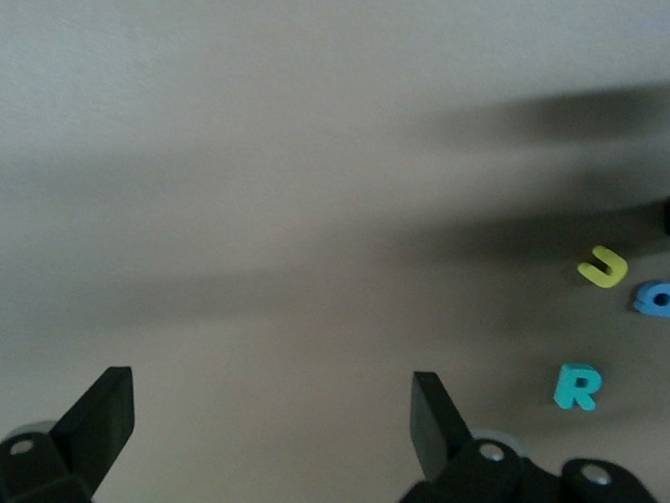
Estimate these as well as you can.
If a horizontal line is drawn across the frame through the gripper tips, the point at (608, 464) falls below it.
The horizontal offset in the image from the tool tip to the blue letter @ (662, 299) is 0.255 m to the right.
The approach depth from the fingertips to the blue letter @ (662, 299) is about 0.156 m.
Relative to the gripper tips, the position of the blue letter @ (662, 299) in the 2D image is higher.
